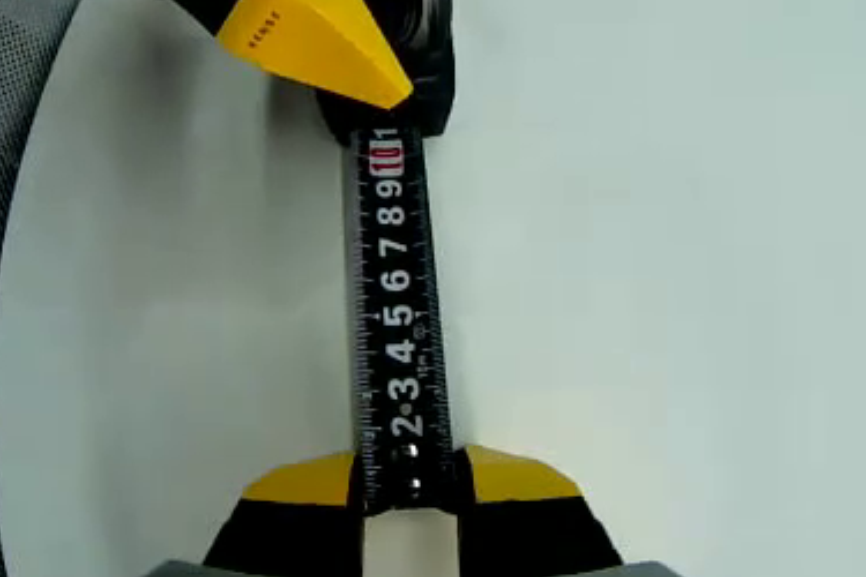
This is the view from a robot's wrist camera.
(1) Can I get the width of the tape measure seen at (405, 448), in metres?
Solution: 0.022 m
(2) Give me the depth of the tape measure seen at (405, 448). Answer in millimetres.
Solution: 112 mm
